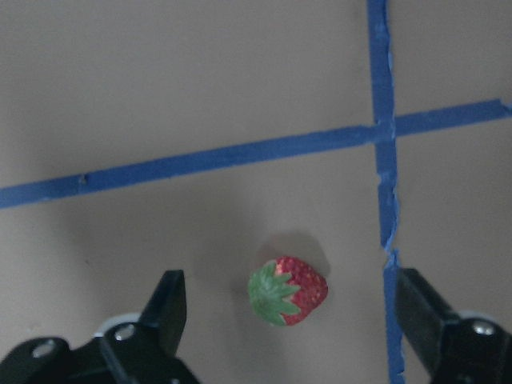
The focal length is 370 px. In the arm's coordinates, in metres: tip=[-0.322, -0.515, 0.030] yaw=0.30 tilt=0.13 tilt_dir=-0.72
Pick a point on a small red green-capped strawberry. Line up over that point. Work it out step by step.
Small red green-capped strawberry: at (286, 288)
Spot straight below the gripper: (282, 250)
Error right in the image ≈ 0.001 m
Error up in the image ≈ -0.012 m
Image right, in the arm's axes = (cos(yaw), sin(yaw)) = (cos(0.30), sin(0.30)) = (0.955, 0.296)
Image up, in the arm's axes = (-sin(yaw), cos(yaw)) = (-0.296, 0.955)
Move = error right * image right + error up * image up = 0.001 * (0.955, 0.296) + (-0.012) * (-0.296, 0.955) = (0.005, -0.011) m
New position = tip + move = (-0.322, -0.515) + (0.005, -0.011) = (-0.317, -0.526) m
Distance to move = sqrt(0.005^2 + (-0.011)^2) = 0.012 m
Lined up to begin with (within 0.02 m)? 0.012 < 0.02, so yes
